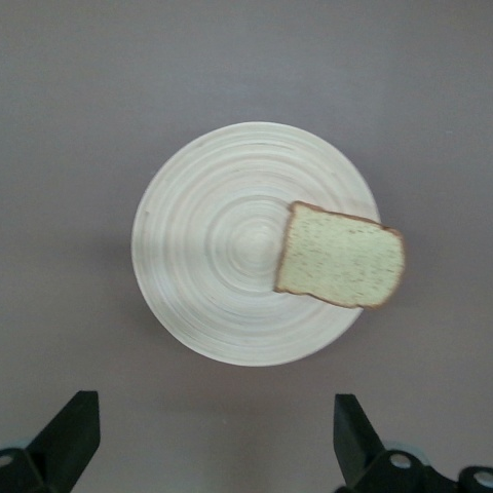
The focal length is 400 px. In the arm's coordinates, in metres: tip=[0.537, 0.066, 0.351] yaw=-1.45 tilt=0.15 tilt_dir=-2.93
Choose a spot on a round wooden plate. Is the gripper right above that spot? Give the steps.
Round wooden plate: pixel (210, 247)
Going straight down, the gripper lands at: (231, 236)
Gap right in the picture: about -0.028 m
Gap up in the picture: about -0.013 m
Picture right, in the arm's axes = (cos(yaw), sin(yaw)) = (cos(-1.45), sin(-1.45)) = (0.121, -0.993)
Picture up, in the arm's axes = (-sin(yaw), cos(yaw)) = (0.993, 0.121)
Move = gap right * picture right + gap up * picture up = -0.028 * (0.121, -0.993) + (-0.013) * (0.993, 0.121) = (-0.016, 0.026) m
Target = tip + move = (0.537, 0.066) + (-0.016, 0.026) = (0.521, 0.092) m
Distance to move = sqrt((-0.016)^2 + 0.026^2) = 0.031 m
Lined up (within 0.02 m)? 0.031 >= 0.02, so no
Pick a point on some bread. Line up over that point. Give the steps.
Bread: pixel (340, 256)
Going straight down, the gripper lands at: (231, 236)
Gap right in the picture: about 0.130 m
Gap up in the picture: about -0.020 m
Picture right, in the arm's axes = (cos(yaw), sin(yaw)) = (cos(-1.45), sin(-1.45)) = (0.121, -0.993)
Picture up, in the arm's axes = (-sin(yaw), cos(yaw)) = (0.993, 0.121)
Move = gap right * picture right + gap up * picture up = 0.130 * (0.121, -0.993) + (-0.020) * (0.993, 0.121) = (-0.004, -0.132) m
Target = tip + move = (0.537, 0.066) + (-0.004, -0.132) = (0.533, -0.066) m
Distance to move = sqrt((-0.004)^2 + (-0.132)^2) = 0.132 m
Lined up before the move (within 0.02 m)? 0.132 >= 0.02, so no
